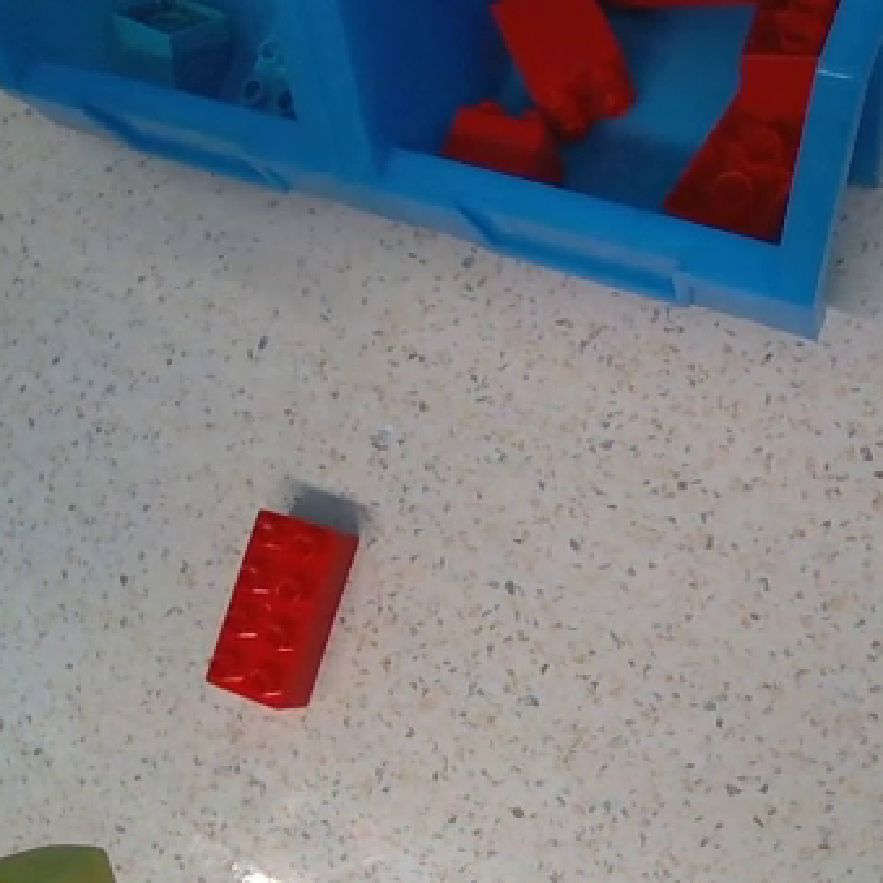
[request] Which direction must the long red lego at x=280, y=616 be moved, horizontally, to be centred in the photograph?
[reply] Right
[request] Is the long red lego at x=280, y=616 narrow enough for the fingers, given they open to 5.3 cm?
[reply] Yes
